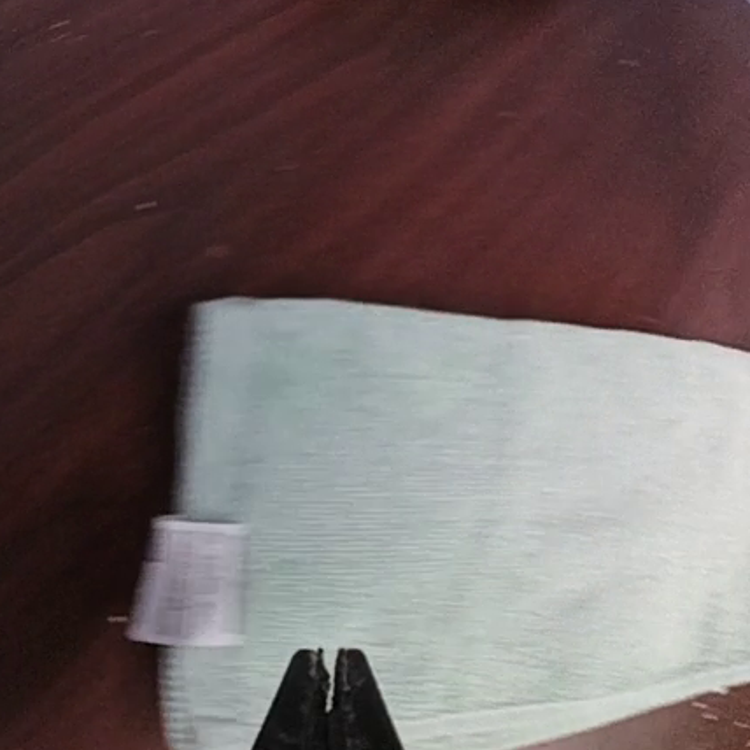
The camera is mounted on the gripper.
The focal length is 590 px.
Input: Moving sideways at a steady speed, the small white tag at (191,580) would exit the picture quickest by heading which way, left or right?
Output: Left.
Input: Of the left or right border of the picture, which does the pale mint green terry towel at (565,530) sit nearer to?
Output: Right.
